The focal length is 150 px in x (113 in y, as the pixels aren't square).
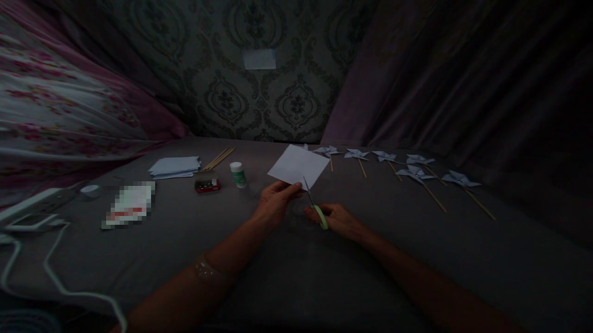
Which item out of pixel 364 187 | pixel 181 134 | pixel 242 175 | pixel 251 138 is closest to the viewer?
pixel 242 175

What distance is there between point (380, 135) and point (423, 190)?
39.2 cm

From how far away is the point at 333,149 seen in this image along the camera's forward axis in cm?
65.0

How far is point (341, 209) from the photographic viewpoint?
0.276 metres

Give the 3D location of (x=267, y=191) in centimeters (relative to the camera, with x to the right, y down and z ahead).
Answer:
(-4.8, 5.5, 29.3)

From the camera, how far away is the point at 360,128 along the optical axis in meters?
0.672

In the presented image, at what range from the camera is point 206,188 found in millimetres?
397

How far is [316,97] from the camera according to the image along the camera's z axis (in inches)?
26.82

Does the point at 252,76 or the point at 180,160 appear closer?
the point at 180,160

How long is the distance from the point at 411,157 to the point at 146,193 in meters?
0.912

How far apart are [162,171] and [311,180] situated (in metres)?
0.462

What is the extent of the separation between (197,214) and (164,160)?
332mm

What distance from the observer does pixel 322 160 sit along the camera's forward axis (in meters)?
0.323

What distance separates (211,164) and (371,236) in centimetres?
52.5

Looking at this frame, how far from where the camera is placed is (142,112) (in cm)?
55.5

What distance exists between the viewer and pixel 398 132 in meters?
0.693

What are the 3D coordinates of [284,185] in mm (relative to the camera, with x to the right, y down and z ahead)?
(-14, 43, 313)

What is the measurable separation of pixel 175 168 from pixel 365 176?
622 mm

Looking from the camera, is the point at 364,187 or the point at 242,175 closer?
the point at 242,175

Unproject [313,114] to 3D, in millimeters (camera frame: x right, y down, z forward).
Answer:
(111, -368, 737)

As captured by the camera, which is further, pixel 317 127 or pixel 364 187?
pixel 317 127

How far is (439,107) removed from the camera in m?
0.592

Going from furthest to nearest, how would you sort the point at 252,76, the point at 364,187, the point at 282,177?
1. the point at 252,76
2. the point at 364,187
3. the point at 282,177
